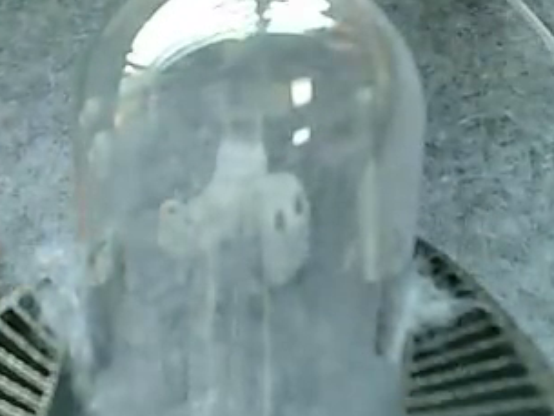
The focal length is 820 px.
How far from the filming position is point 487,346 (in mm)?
107

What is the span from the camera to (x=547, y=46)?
0.276 meters

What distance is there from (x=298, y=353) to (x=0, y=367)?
0.126 ft

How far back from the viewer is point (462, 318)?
0.112 metres

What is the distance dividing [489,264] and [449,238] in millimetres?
12

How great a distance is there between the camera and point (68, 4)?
30.4 cm

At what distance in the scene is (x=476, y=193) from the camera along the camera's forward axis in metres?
0.250

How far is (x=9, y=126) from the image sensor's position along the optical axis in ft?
0.901

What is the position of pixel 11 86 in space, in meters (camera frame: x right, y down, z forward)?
(-0.095, -0.043, 0.284)

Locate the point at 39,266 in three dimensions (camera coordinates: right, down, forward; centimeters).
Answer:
(-7.2, 1.8, 24.5)

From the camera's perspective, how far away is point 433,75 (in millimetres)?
274

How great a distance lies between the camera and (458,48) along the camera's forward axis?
0.914ft

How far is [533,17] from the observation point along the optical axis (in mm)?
283

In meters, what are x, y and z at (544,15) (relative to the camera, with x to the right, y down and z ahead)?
(0.087, -0.064, 0.283)
